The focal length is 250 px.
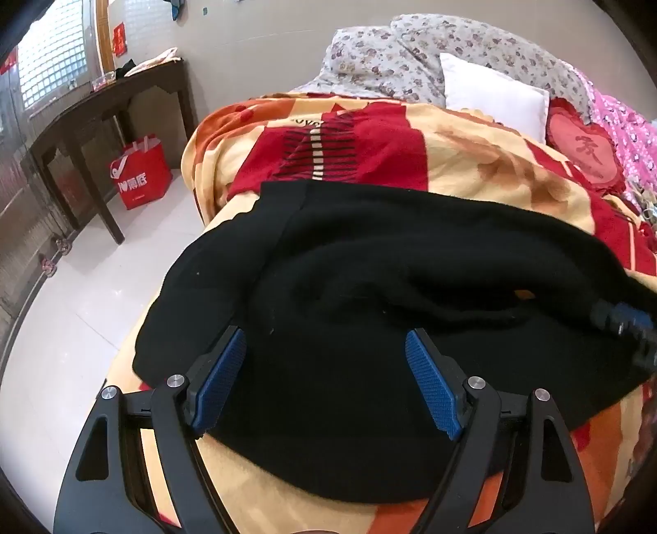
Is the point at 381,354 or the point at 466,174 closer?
the point at 381,354

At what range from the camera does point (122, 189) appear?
1090 millimetres

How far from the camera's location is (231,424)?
11.4 cm

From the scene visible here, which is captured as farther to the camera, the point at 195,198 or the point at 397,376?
the point at 195,198

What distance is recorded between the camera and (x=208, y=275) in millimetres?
164

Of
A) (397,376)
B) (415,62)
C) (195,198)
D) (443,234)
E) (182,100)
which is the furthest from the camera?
(182,100)

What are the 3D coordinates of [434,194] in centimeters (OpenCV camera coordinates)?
(10.3, -7.1, 21.7)

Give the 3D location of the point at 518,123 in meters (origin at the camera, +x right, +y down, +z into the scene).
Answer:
(0.571, -0.432, 0.492)

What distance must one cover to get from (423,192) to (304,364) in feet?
0.606

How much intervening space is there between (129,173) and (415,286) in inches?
61.44

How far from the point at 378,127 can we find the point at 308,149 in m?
0.088

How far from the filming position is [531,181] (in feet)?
0.696

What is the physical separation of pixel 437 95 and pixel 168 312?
2.856ft

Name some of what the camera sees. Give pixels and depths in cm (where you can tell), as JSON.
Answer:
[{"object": "red heart cushion", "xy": [584, 152]}, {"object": "white pillow", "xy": [493, 95], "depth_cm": 49.5}, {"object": "red bag", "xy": [141, 173], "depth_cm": 108.6}, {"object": "dark side table", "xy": [95, 110]}, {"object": "floral quilt", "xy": [390, 58], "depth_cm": 60.7}, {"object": "white floor", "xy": [82, 296]}]

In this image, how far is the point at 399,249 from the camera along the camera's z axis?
0.573ft

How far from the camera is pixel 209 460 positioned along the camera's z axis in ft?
0.365

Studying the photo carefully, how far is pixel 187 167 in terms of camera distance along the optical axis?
392 millimetres

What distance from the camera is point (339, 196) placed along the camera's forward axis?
9.22 inches
